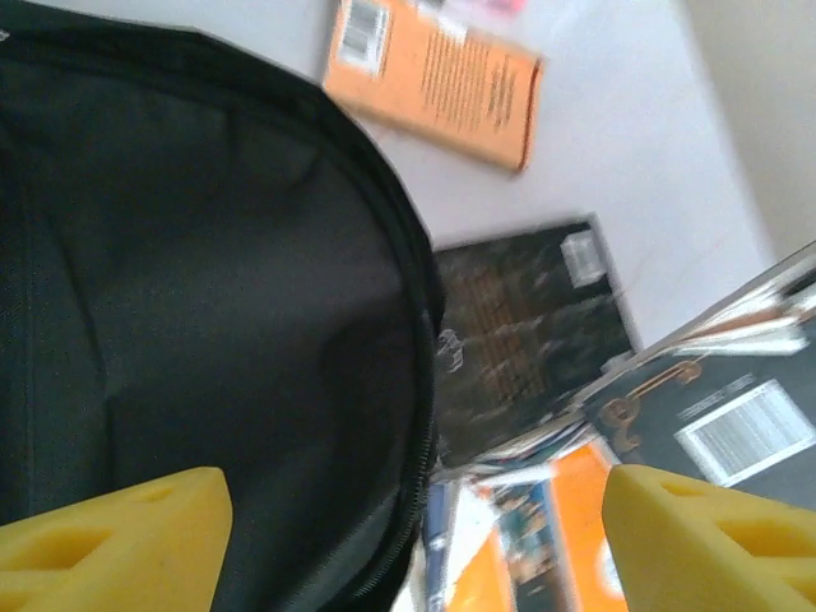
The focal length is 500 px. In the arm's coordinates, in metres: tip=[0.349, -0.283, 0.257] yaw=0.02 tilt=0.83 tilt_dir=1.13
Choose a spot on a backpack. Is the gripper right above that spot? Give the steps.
Backpack: pixel (193, 320)
Spot straight below the gripper: (288, 460)
Offset right in the image ≈ -0.039 m
Offset up in the image ≈ 0.058 m
Image right, in the arm's axes = (cos(yaw), sin(yaw)) = (cos(0.02), sin(0.02)) = (1.000, 0.020)
Image up, in the arm's axes = (-sin(yaw), cos(yaw)) = (-0.020, 1.000)
Move = offset right · image right + offset up · image up = -0.039 · (1.000, 0.020) + 0.058 · (-0.020, 1.000) = (-0.040, 0.057) m
Goal = tip + move = (0.349, -0.283) + (-0.040, 0.057) = (0.309, -0.226) m
Distance to move = √((-0.040)² + 0.057²) = 0.070 m
Lined up (within 0.02 m)? 0.070 ≥ 0.02, so no
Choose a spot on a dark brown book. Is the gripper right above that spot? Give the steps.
Dark brown book: pixel (529, 325)
Spot straight below the gripper: (288, 460)
Offset right in the image ≈ 0.195 m
Offset up in the image ≈ 0.088 m
Image right, in the arm's axes = (cos(yaw), sin(yaw)) = (cos(0.02), sin(0.02)) = (1.000, 0.020)
Image up, in the arm's axes = (-sin(yaw), cos(yaw)) = (-0.020, 1.000)
Move = offset right · image right + offset up · image up = 0.195 · (1.000, 0.020) + 0.088 · (-0.020, 1.000) = (0.193, 0.092) m
Goal = tip + move = (0.349, -0.283) + (0.193, 0.092) = (0.542, -0.191) m
Distance to move = √(0.193² + 0.092²) = 0.214 m
Lined up (within 0.02 m)? 0.214 ≥ 0.02, so no
